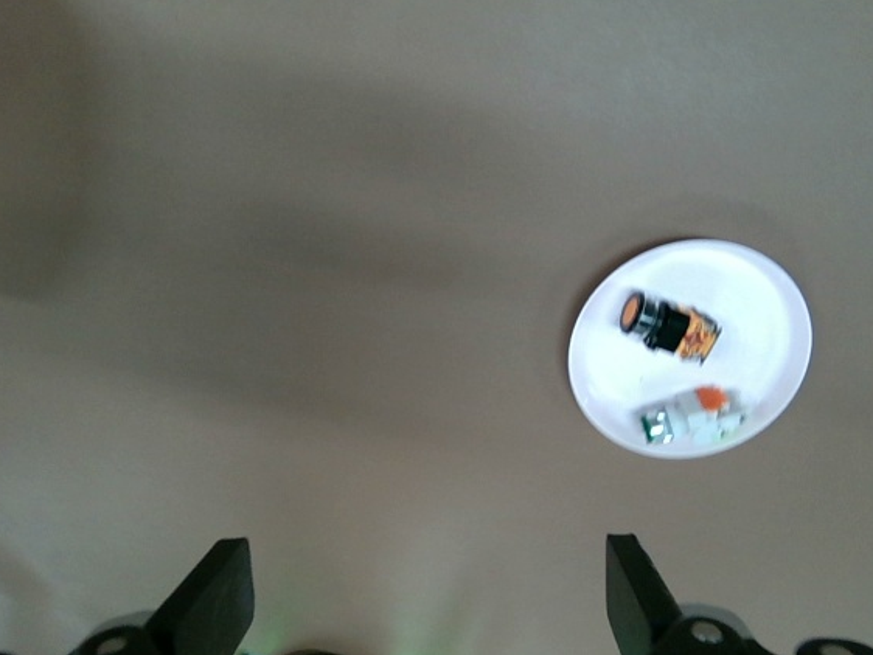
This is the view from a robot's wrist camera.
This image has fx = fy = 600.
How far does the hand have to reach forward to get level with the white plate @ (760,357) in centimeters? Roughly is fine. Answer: Close to 31 cm.
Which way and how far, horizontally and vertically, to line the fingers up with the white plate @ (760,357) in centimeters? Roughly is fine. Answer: The move is 25 cm to the right and 0 cm up.
